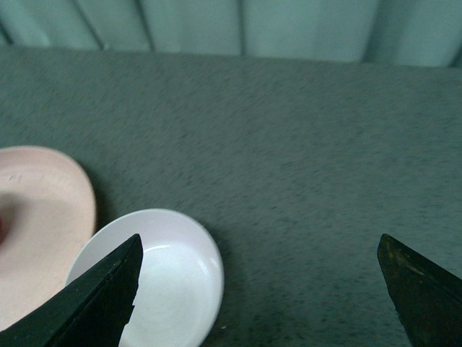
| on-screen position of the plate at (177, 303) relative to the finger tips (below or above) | below |
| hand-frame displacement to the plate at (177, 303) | 5 centimeters left, 14 centimeters down, 8 centimeters forward |
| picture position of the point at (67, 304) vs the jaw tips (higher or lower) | lower |
